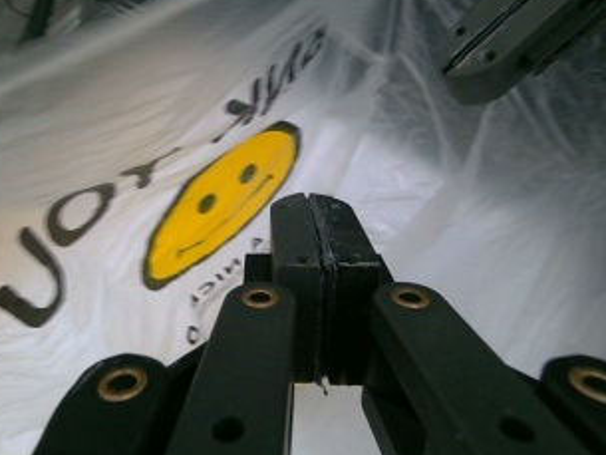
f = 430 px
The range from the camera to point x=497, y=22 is 12 centimeters.
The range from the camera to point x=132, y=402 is 5 centimeters.
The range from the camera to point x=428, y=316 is 7 centimeters.
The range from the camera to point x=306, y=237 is 9 centimeters.
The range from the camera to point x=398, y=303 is 8 centimeters.
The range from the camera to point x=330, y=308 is 8 centimeters.
